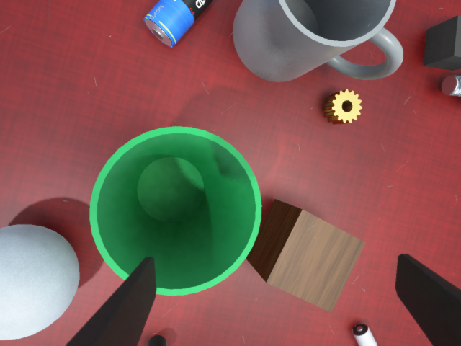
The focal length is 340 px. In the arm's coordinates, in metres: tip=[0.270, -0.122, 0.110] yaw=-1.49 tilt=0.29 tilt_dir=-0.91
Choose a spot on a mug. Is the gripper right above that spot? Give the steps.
Mug: pixel (301, 50)
Going straight down, the gripper lands at: (211, 208)
Error right in the image ≈ 0.048 m
Error up in the image ≈ 0.096 m
Image right, in the arm's axes = (cos(yaw), sin(yaw)) = (cos(-1.49), sin(-1.49)) = (0.081, -0.997)
Image up, in the arm's axes = (-sin(yaw), cos(yaw)) = (0.997, 0.081)
Move = error right × image right + error up × image up = 0.048 × (0.081, -0.997) + 0.096 × (0.997, 0.081) = (0.100, -0.040) m
Goal = tip + move = (0.270, -0.122) + (0.100, -0.040) = (0.370, -0.162) m
Length of the move = √(0.100² + (-0.040)²) = 0.108 m
Lined up (within 0.02 m)? 0.108 ≥ 0.02, so no
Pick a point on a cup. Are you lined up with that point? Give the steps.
Cup: pixel (176, 208)
Going straight down, the gripper lands at: (211, 208)
Error right in the image ≈ -0.022 m
Error up in the image ≈ -0.002 m
Image right, in the arm's axes = (cos(yaw), sin(yaw)) = (cos(-1.49), sin(-1.49)) = (0.081, -0.997)
Image up, in the arm's axes = (-sin(yaw), cos(yaw)) = (0.997, 0.081)
Move = error right × image right + error up × image up = -0.022 × (0.081, -0.997) + (-0.002) × (0.997, 0.081) = (-0.004, 0.022) m
Goal = tip + move = (0.270, -0.122) + (-0.004, 0.022) = (0.266, -0.100) m
Length of the move = √((-0.004)² + 0.022²) = 0.022 m
Lined up (within 0.02 m)? 0.022 ≥ 0.02, so no
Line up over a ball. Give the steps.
Ball: pixel (34, 279)
Going straight down, the gripper lands at: (211, 208)
Error right in the image ≈ -0.103 m
Error up in the image ≈ -0.028 m
Image right, in the arm's axes = (cos(yaw), sin(yaw)) = (cos(-1.49), sin(-1.49)) = (0.081, -0.997)
Image up, in the arm's axes = (-sin(yaw), cos(yaw)) = (0.997, 0.081)
Move = error right × image right + error up × image up = -0.103 × (0.081, -0.997) + (-0.028) × (0.997, 0.081) = (-0.036, 0.100) m
Goal = tip + move = (0.270, -0.122) + (-0.036, 0.100) = (0.234, -0.022) m
Length of the move = √((-0.036)² + 0.100²) = 0.106 m
Lined up before the move (within 0.02 m)? 0.106 ≥ 0.02, so no
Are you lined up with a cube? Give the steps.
Cube: pixel (304, 254)
Going straight down, the gripper lands at: (211, 208)
Error right in the image ≈ 0.058 m
Error up in the image ≈ -0.030 m
Image right, in the arm's axes = (cos(yaw), sin(yaw)) = (cos(-1.49), sin(-1.49)) = (0.081, -0.997)
Image up, in the arm's axes = (-sin(yaw), cos(yaw)) = (0.997, 0.081)
Move = error right × image right + error up × image up = 0.058 × (0.081, -0.997) + (-0.030) × (0.997, 0.081) = (-0.025, -0.060) m
Goal = tip + move = (0.270, -0.122) + (-0.025, -0.060) = (0.245, -0.182) m
Length of the move = √((-0.025)² + (-0.060)²) = 0.065 m
Lined up (within 0.02 m)? 0.065 ≥ 0.02, so no
